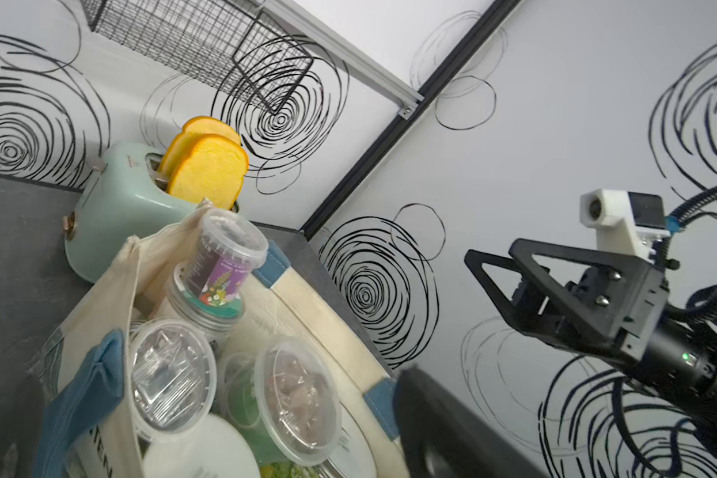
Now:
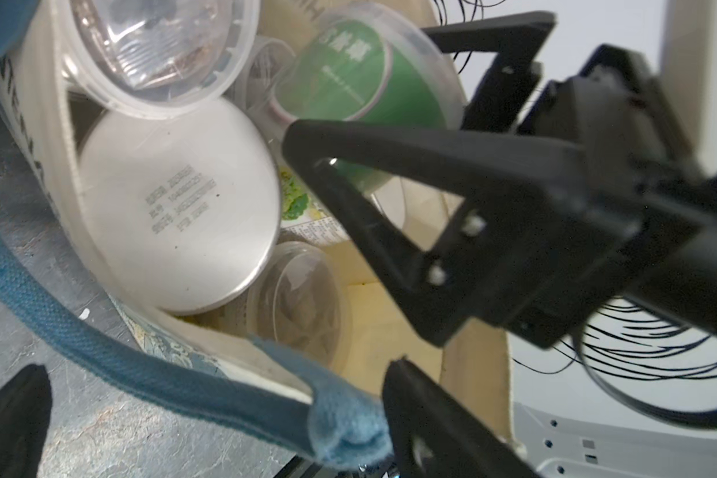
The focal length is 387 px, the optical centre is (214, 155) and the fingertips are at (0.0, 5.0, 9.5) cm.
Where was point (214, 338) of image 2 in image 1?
out of view
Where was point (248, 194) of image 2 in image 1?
out of view
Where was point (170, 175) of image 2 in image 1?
[190, 476]
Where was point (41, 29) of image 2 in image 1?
[123, 411]
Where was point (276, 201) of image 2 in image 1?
out of view
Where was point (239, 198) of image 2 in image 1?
out of view
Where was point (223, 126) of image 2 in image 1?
[215, 433]
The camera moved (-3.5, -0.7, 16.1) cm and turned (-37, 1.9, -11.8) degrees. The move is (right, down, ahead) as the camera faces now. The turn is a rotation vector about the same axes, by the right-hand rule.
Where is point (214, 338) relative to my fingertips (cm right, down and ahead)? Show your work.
Match in image 1: out of view, so can't triangulate
Depth by eye ≈ 12.2 cm
Right of the camera ≈ 0.0 cm
Down from the camera ≈ 5.4 cm
Offset = (right, down, depth) − fingertips = (0.0, 5.4, 12.2) − (0.0, 5.0, 9.5) = (0.0, 0.4, 2.7) cm
If I closed now, would that point be between the fingertips? no
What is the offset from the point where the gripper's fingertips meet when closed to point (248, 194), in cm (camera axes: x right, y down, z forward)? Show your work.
Match in image 1: out of view, so can't triangulate
Depth by eye ≈ 17.6 cm
Right of the camera = (x − centre x) × depth / focal length = (248 − 214) × 17.6 / 387 = 1.5 cm
Down from the camera = (y − centre y) × depth / focal length = (194 − 155) × 17.6 / 387 = 1.8 cm
Offset = (right, down, depth) − fingertips = (1.5, 1.8, 17.6) − (0.0, 5.0, 9.5) = (1.5, -3.2, 8.1) cm
If I closed now, would that point be between the fingertips? no
